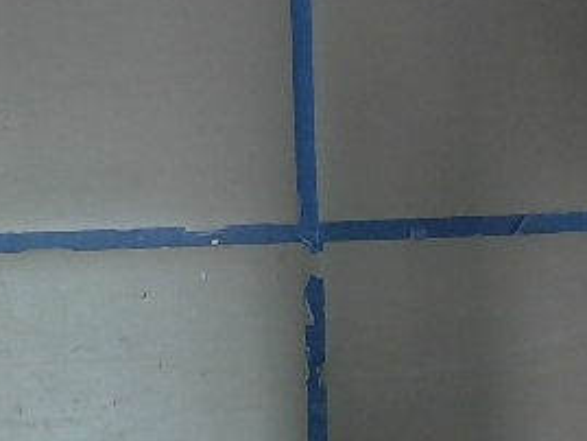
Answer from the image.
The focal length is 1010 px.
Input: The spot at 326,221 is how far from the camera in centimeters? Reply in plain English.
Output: Estimated at 50.7cm.
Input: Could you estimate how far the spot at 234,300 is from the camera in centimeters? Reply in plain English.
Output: 50.6cm, roughly.
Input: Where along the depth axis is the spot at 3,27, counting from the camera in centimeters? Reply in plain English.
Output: It's roughly 49.1cm from the lens.
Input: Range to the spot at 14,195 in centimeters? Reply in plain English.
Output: About 49.5cm.
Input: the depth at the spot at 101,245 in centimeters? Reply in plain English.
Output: It's roughly 49.9cm from the lens.
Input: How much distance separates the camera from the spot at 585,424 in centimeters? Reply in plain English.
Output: The spot at 585,424 sits about 52.1cm away.
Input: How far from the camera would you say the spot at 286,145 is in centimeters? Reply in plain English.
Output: The depth is 50.4cm.
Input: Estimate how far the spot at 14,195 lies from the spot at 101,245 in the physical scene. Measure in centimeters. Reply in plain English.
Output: Around 5.0cm, point to point.
